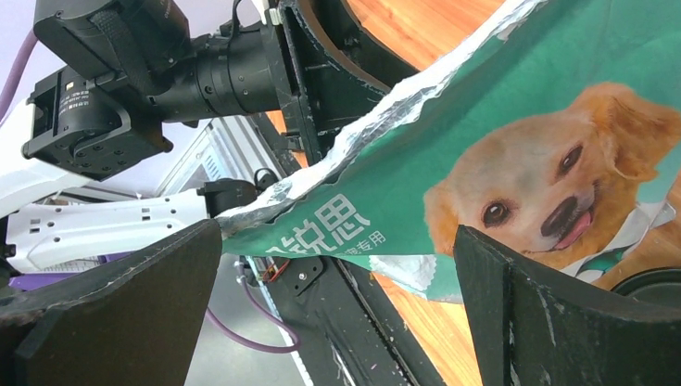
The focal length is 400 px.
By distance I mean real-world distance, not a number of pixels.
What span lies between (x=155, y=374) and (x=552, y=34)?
14.4 cm

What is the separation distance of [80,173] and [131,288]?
10.54 inches

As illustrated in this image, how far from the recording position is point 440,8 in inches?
21.21

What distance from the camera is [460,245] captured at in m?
0.141

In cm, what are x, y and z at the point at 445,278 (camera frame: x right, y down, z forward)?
(6.3, 5.1, 23.7)

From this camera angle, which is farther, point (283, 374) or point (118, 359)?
point (283, 374)

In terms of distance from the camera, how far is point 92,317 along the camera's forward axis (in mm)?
79

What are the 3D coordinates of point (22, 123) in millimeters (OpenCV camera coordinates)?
(-233, -51, 294)

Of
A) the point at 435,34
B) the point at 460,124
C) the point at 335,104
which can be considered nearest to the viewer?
the point at 460,124

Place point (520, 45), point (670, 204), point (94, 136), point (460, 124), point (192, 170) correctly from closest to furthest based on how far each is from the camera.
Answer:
point (520, 45), point (460, 124), point (94, 136), point (670, 204), point (192, 170)

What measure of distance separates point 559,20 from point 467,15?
45.5 centimetres

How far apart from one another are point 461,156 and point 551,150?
34mm

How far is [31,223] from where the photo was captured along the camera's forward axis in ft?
1.377

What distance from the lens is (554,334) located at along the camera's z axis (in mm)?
74

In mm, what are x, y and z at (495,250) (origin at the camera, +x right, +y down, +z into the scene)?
(43, 16, 109)

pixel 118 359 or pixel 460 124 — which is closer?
pixel 118 359

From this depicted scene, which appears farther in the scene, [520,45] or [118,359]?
[520,45]

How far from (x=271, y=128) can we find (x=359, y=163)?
0.586 metres

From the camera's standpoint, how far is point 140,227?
454mm

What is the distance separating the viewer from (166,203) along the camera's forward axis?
0.478m

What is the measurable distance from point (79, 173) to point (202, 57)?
0.142m

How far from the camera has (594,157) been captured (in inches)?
6.24

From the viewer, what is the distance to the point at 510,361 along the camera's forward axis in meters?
0.095
